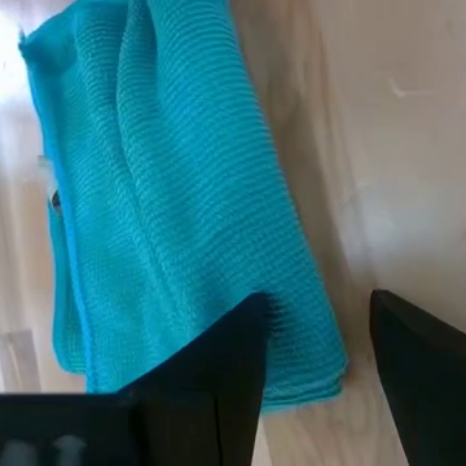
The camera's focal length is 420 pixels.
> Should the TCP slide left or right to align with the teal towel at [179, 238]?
Left
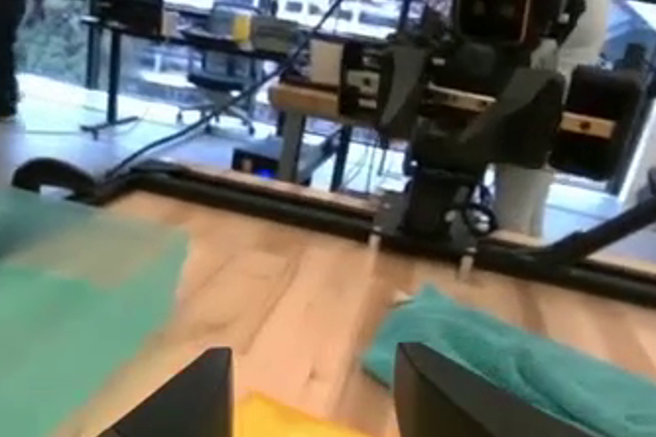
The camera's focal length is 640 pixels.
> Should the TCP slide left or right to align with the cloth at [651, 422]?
Right
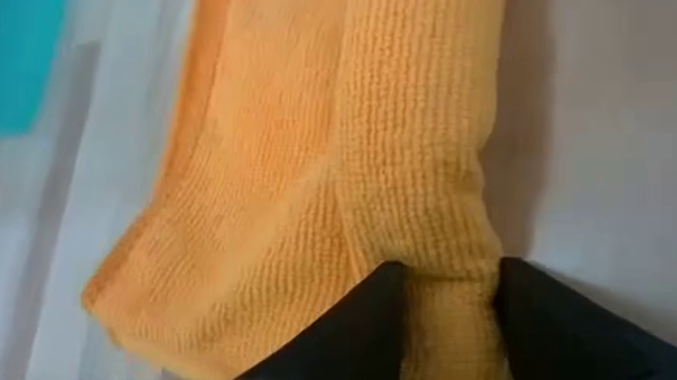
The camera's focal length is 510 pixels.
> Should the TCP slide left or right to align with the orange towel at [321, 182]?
Left
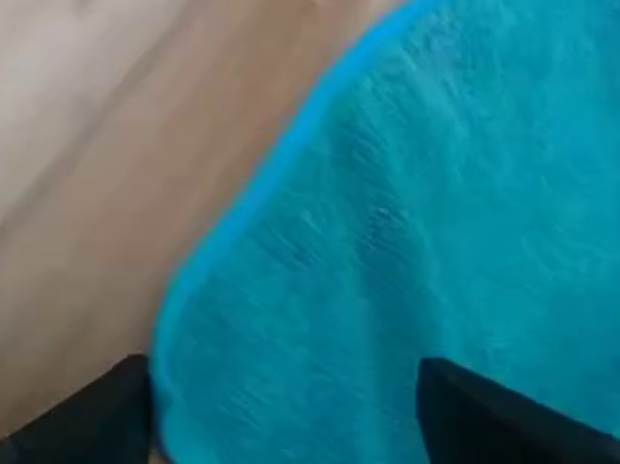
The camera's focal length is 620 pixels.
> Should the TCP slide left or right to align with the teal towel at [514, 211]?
Right
